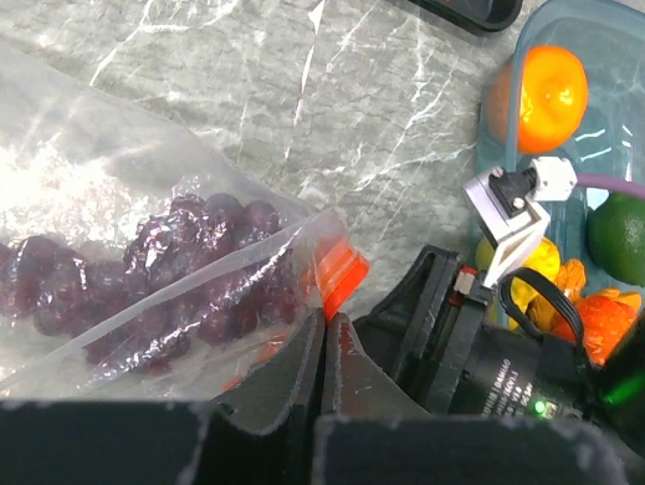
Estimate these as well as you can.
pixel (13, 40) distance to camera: 0.290 m
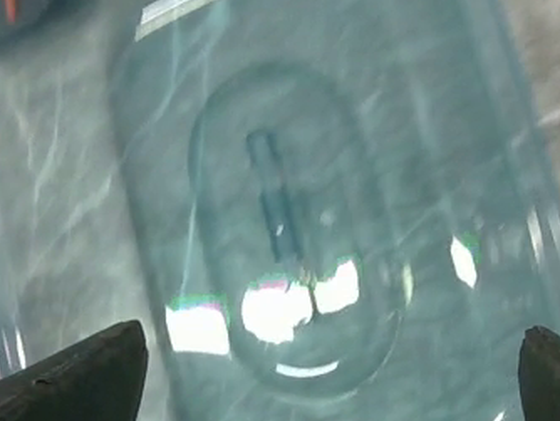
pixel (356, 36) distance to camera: 0.352 m
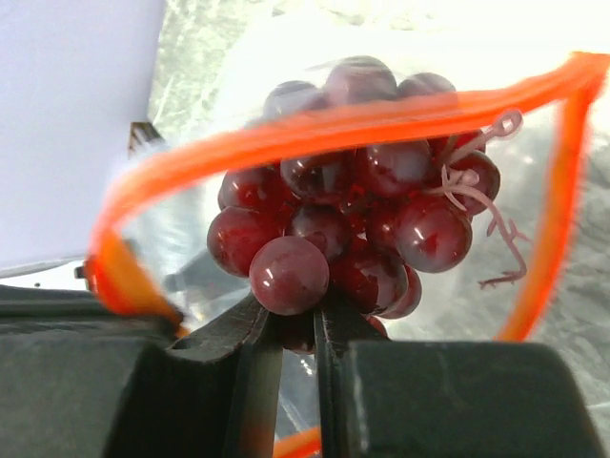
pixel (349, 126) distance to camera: 0.100 m
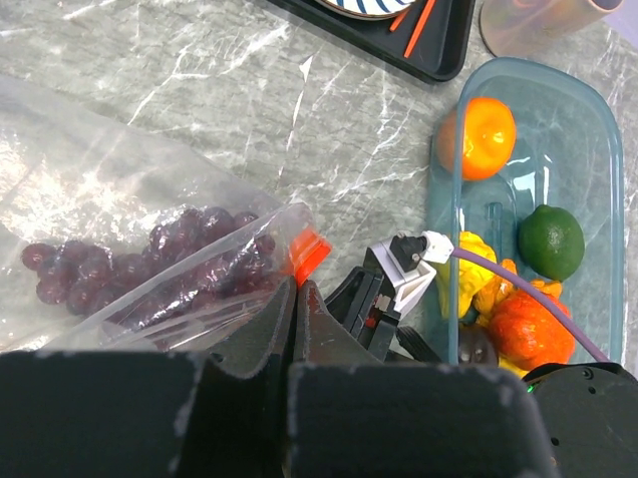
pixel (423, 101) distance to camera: 0.432 m
